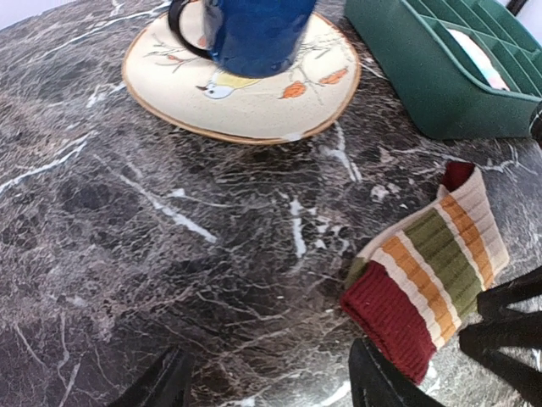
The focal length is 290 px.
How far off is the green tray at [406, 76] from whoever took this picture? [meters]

0.223

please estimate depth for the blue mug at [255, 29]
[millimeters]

173

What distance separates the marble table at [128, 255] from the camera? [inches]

6.7

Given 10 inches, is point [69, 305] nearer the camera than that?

yes

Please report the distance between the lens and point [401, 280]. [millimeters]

167

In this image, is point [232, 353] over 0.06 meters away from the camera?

yes

